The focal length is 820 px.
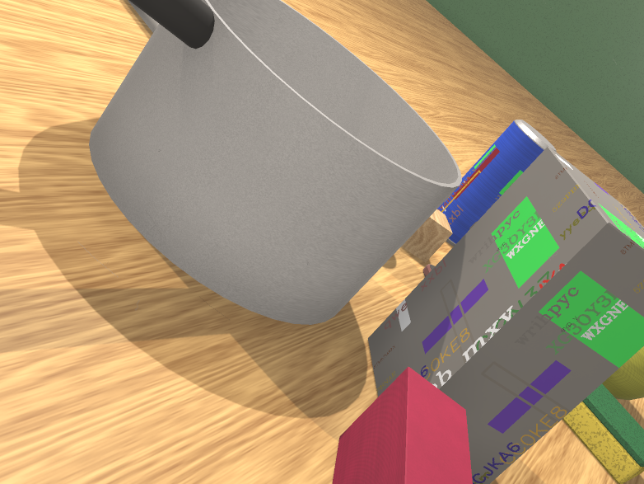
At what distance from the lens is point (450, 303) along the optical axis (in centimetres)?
46.3

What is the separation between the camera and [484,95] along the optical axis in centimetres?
206.9

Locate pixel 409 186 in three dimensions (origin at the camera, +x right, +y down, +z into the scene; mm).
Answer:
(46, -29, 432)

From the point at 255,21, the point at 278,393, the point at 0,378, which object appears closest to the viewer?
the point at 0,378

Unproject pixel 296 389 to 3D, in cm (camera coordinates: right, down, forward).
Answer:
(-1.3, 7.6, 42.3)

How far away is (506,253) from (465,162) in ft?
2.562

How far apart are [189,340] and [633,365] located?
0.479 metres

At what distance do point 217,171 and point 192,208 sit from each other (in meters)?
0.025

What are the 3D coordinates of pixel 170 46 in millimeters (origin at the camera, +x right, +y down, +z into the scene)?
(-80, -103, 434)

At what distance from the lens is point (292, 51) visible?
578 mm

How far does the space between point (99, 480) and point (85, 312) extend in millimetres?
90

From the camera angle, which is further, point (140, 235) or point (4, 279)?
point (140, 235)

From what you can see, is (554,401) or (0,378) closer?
(0,378)

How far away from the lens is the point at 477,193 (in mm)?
796

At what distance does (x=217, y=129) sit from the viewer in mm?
413

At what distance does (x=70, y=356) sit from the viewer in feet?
1.084

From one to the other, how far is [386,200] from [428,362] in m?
0.092

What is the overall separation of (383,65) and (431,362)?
3.328 ft

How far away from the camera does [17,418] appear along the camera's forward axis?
0.288 metres

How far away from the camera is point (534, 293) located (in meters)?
0.402

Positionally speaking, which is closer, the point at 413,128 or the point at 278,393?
the point at 278,393

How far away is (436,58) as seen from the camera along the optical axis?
1.990 m

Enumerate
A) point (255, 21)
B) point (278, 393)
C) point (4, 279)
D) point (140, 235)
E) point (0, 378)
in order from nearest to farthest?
point (0, 378)
point (4, 279)
point (278, 393)
point (140, 235)
point (255, 21)
